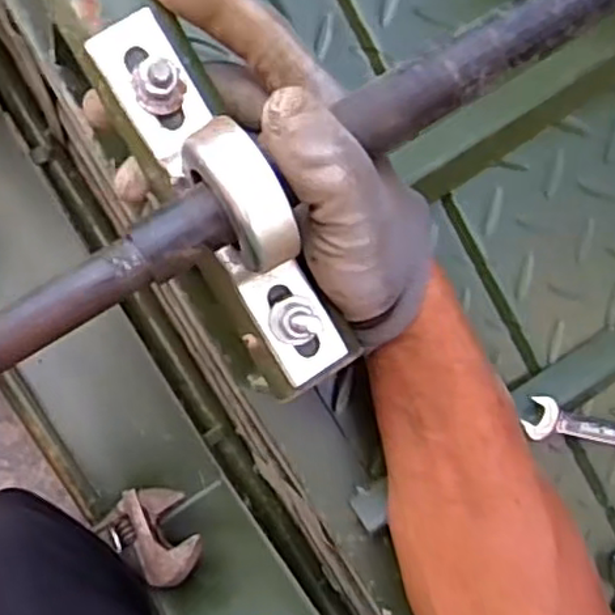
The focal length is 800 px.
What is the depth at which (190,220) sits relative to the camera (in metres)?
0.285

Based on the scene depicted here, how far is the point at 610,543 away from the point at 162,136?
1.146 ft

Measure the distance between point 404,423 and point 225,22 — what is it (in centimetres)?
19.1

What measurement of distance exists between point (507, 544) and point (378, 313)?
130mm

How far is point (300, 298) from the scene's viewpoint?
33.6 cm

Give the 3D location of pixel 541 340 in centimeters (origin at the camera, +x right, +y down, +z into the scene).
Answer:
(13.2, 2.0, 45.6)

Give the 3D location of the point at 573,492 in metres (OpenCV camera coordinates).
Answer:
(0.157, 0.109, 0.465)

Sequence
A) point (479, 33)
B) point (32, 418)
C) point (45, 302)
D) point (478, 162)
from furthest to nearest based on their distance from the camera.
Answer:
point (32, 418) → point (478, 162) → point (479, 33) → point (45, 302)

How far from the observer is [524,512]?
1.214 feet

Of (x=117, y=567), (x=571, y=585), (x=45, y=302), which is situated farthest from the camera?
(x=117, y=567)

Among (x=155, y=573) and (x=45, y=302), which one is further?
(x=155, y=573)

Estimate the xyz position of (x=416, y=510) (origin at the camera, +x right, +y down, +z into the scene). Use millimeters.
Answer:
(54, 100, 387)

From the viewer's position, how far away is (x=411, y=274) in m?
0.340

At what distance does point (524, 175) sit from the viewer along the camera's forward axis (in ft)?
1.487

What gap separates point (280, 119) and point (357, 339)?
0.121 metres

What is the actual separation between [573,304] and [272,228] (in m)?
0.241

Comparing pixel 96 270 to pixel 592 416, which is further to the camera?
pixel 592 416

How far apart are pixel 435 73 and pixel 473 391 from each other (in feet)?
0.455

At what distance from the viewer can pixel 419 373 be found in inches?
14.22

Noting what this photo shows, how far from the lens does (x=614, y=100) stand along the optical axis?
461 millimetres

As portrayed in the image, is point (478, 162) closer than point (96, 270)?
No

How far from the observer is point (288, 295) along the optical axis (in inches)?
13.22

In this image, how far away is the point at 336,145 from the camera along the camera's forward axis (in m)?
0.277
